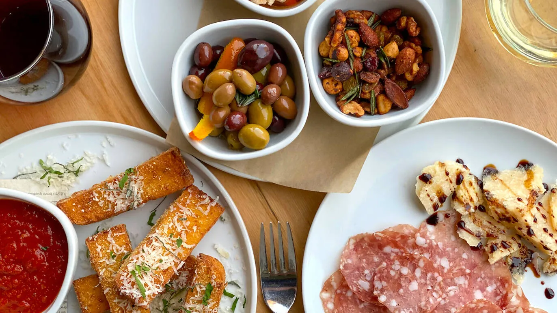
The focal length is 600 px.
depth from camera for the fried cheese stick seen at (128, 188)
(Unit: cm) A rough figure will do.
44
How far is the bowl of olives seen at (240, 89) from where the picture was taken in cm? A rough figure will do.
42
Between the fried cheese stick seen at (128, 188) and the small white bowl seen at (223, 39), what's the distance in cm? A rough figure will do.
13
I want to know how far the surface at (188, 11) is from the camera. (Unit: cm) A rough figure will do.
45
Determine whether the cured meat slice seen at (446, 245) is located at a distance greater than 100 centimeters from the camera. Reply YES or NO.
NO
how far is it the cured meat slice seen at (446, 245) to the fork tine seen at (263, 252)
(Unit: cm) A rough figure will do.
14
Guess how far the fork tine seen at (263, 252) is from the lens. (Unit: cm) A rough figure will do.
46
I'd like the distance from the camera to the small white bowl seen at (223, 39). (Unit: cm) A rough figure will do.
44
